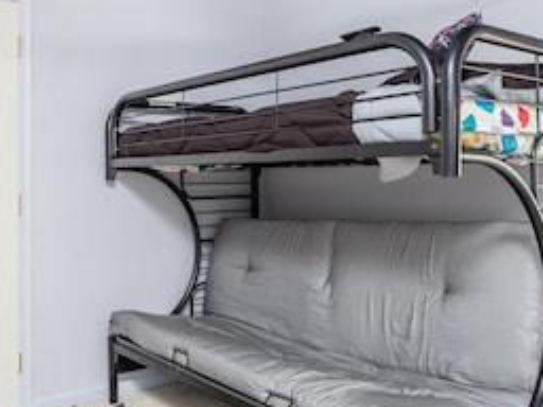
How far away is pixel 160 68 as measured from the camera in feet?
11.5

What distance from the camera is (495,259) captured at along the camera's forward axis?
247cm

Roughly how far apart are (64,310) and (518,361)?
2043 mm

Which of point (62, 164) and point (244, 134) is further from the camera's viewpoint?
point (62, 164)

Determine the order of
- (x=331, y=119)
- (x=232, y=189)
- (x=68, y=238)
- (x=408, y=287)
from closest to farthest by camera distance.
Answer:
(x=331, y=119), (x=408, y=287), (x=68, y=238), (x=232, y=189)

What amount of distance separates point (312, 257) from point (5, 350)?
1.52 metres

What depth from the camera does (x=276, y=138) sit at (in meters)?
2.31

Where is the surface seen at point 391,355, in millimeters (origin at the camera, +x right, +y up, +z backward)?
(462, -598, -2696)

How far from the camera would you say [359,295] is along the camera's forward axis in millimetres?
2852

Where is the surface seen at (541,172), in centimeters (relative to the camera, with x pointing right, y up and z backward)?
(105, 13, -269)

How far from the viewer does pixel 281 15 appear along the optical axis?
384cm

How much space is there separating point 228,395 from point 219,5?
2.28m

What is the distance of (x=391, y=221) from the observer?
10.0 feet

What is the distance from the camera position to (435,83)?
1.79m

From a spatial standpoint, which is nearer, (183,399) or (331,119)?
(331,119)

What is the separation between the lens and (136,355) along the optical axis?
3037mm

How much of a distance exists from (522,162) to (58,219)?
2116 mm

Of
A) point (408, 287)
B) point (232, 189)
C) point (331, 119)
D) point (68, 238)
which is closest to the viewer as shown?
point (331, 119)

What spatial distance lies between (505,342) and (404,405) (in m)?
0.55

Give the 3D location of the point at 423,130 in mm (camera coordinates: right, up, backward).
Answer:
(402, 203, -1806)

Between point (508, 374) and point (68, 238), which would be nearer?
point (508, 374)

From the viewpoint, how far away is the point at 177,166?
2.83 meters

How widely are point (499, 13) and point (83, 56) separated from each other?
6.40 feet
